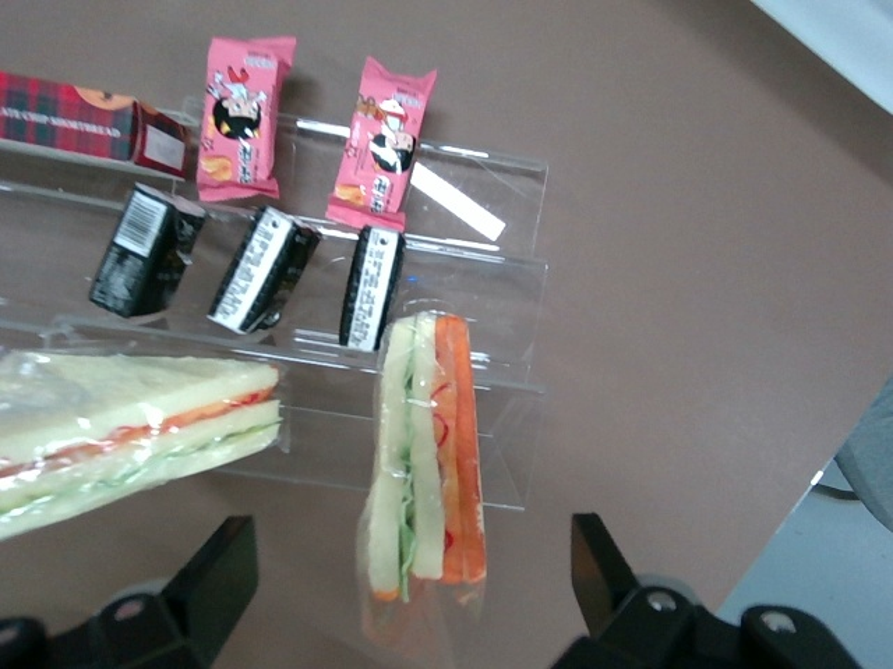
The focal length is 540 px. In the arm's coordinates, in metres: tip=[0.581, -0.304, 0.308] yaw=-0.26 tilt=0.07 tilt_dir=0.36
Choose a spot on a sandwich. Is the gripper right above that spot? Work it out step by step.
Sandwich: pixel (427, 460)
Going straight down, the gripper lands at: (421, 424)
Gap right in the image: about 0.003 m
Gap up in the image: about -0.015 m
Image right, in the arm's axes = (cos(yaw), sin(yaw)) = (cos(-0.26), sin(-0.26)) = (0.966, -0.257)
Image up, in the arm's axes = (-sin(yaw), cos(yaw)) = (0.257, 0.966)
Move = gap right * image right + gap up * image up = 0.003 * (0.966, -0.257) + (-0.015) * (0.257, 0.966) = (-0.001, -0.015) m
Goal = tip + move = (0.581, -0.304) + (-0.001, -0.015) = (0.580, -0.319) m
Length of the move = sqrt((-0.001)^2 + (-0.015)^2) = 0.015 m
Lined up (within 0.02 m)? 0.015 < 0.02, so yes
